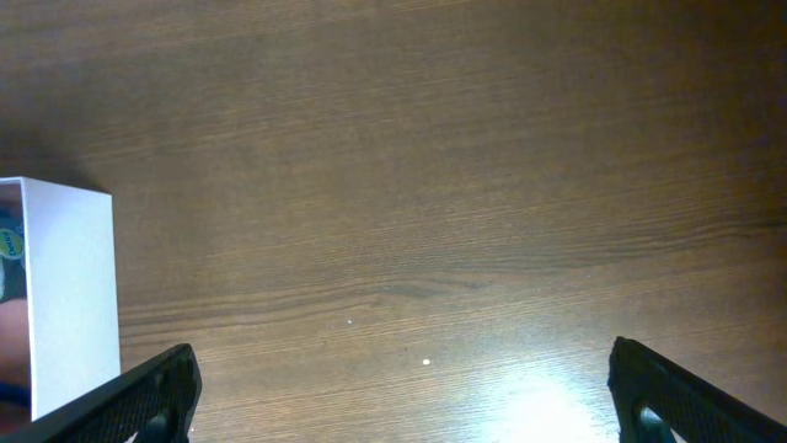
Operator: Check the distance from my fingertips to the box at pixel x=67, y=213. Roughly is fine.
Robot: That's about 33 cm.
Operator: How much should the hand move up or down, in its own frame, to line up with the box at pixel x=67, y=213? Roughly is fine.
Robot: You'd move 5 cm down.
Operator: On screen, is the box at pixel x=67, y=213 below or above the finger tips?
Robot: In the shot, the box at pixel x=67, y=213 is above the finger tips.
